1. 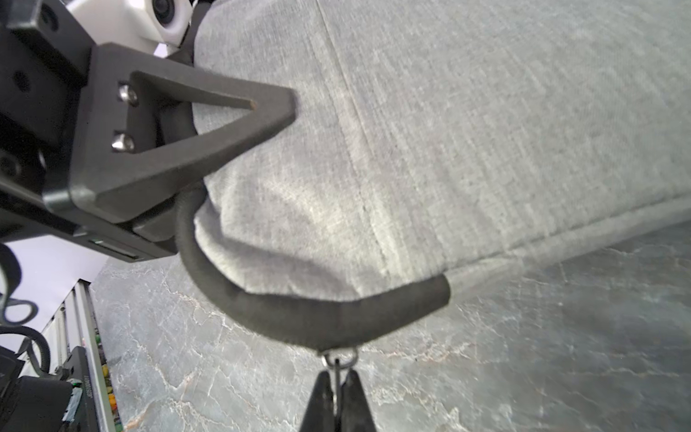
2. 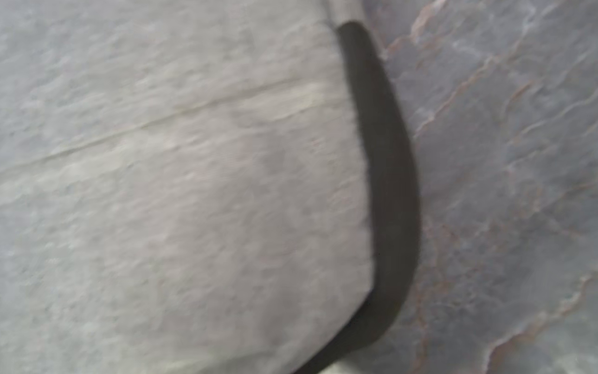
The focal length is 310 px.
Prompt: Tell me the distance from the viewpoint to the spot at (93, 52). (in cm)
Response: 7.1 centimetres

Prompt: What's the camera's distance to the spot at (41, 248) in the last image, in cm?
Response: 6.8 centimetres

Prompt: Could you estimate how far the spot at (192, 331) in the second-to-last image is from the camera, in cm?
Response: 32.2 centimetres

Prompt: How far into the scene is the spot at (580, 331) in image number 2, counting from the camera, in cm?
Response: 7.5 centimetres

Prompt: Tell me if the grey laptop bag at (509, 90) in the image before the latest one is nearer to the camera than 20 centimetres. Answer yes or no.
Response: yes

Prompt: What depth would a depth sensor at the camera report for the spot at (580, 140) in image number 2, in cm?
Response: 7.6 centimetres

